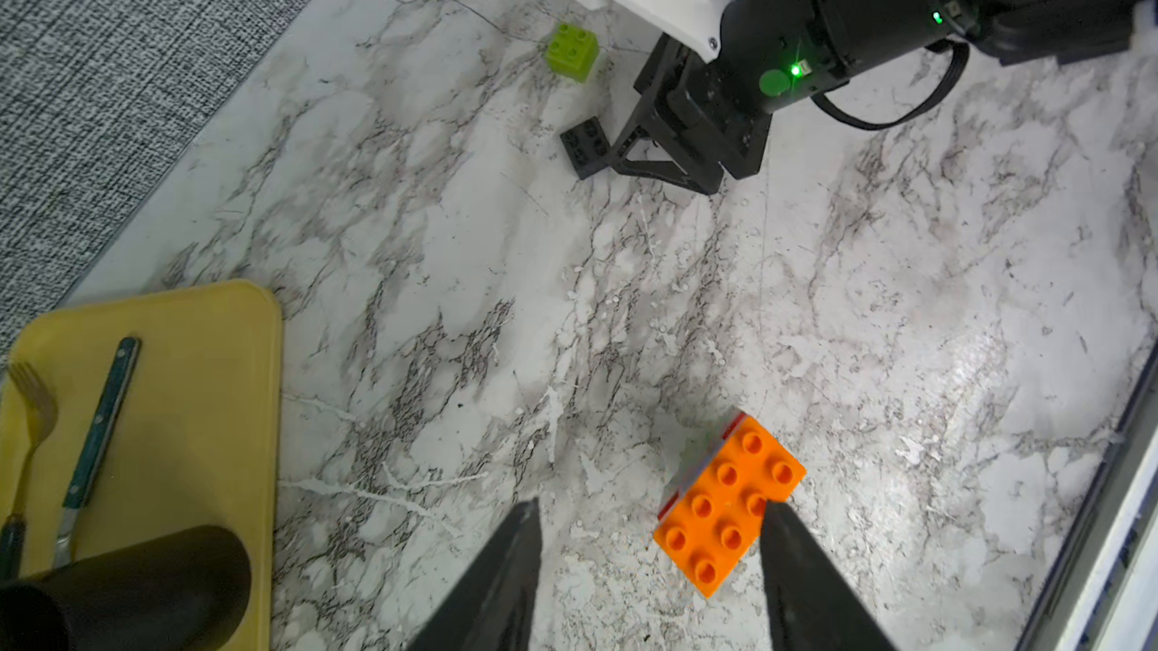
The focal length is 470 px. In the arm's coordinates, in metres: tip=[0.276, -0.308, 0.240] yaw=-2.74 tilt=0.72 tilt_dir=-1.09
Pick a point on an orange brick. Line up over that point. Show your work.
Orange brick: pixel (708, 528)
Going straight down, the gripper lands at: (664, 427)
Gap right in the image ~ 0.020 m
Gap up in the image ~ -0.027 m
Image right, in the arm's axes = (cos(yaw), sin(yaw)) = (cos(-2.74), sin(-2.74)) = (-0.920, -0.391)
Image up, in the arm's axes = (-sin(yaw), cos(yaw)) = (0.391, -0.920)
Move = gap right * image right + gap up * image up = 0.020 * (-0.920, -0.391) + (-0.027) * (0.391, -0.920) = (-0.029, 0.017) m
Target = tip + move = (0.276, -0.308) + (-0.029, 0.017) = (0.247, -0.291) m
Distance to move = sqrt((-0.029)**2 + 0.017**2) = 0.034 m
Lined up to begin with (within 0.02 m)? 0.034 >= 0.02, so no
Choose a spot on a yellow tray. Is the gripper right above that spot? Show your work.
Yellow tray: pixel (189, 459)
Going straight down, the gripper lands at: (664, 427)
Gap right in the image ~ -0.331 m
Gap up in the image ~ -0.020 m
Image right, in the arm's axes = (cos(yaw), sin(yaw)) = (cos(-2.74), sin(-2.74)) = (-0.920, -0.391)
Image up, in the arm's axes = (-sin(yaw), cos(yaw)) = (0.391, -0.920)
Move = gap right * image right + gap up * image up = -0.331 * (-0.920, -0.391) + (-0.020) * (0.391, -0.920) = (0.297, 0.148) m
Target = tip + move = (0.276, -0.308) + (0.297, 0.148) = (0.573, -0.160) m
Distance to move = sqrt(0.297**2 + 0.148**2) = 0.332 m
Lined up (within 0.02 m)? 0.332 >= 0.02, so no
